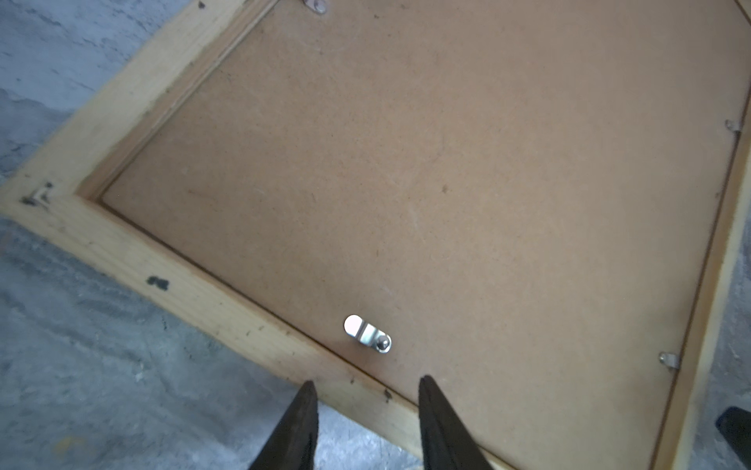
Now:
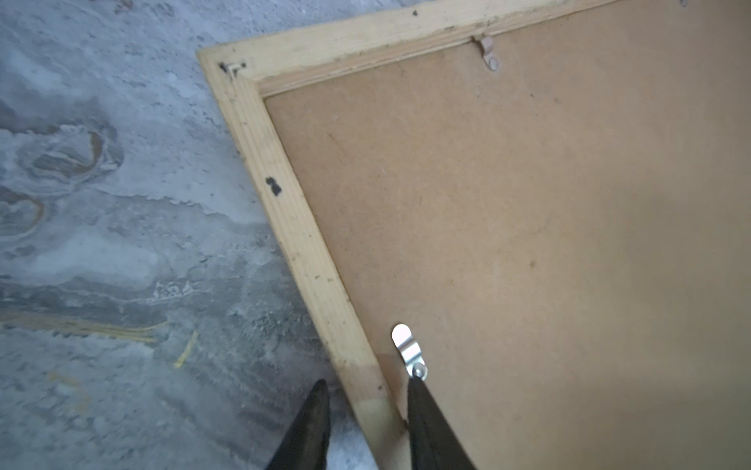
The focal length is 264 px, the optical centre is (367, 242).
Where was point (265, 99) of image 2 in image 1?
moved
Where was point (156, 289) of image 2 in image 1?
out of view
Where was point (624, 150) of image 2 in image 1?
[511, 30]
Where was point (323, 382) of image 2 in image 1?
on the gripper
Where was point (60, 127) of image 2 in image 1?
out of view
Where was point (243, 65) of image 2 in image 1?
moved
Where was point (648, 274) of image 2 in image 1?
[538, 155]
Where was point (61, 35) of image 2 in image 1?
out of view
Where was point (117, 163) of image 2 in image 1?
out of view
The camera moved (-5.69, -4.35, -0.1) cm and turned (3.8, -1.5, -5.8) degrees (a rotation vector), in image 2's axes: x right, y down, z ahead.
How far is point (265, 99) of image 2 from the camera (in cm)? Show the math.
Same point in image 1: it moved, so can't triangulate
Depth ≈ 10.1 cm
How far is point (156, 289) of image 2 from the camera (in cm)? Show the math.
Same point in image 1: out of view, so can't triangulate
Depth ≈ 9.5 cm
